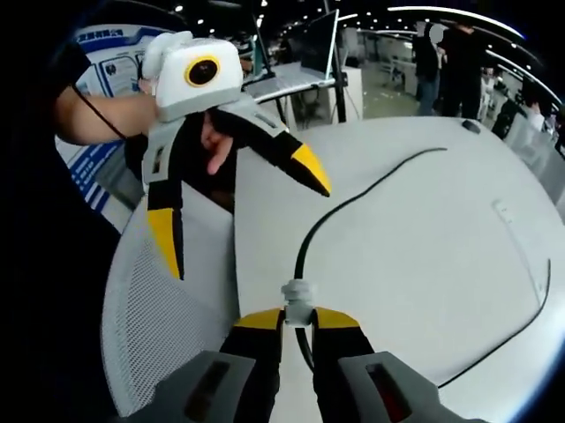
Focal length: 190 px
Let me check the distance from pixel (306, 296) to pixel (362, 223). Use meters.
0.218 m
Estimate the distance from the camera to pixel (412, 107). Use meters.
2.160 m
which is deeper pixel (206, 221) or pixel (149, 177)
pixel (206, 221)
Compare the depth of pixel (372, 276) and pixel (157, 223). Which is farther?
pixel (372, 276)
Which of pixel (306, 296) and pixel (362, 223) is at the front, depth-wise?
pixel (306, 296)
Distance from pixel (157, 223) to pixel (412, 107)? Use meters.
3.456 m
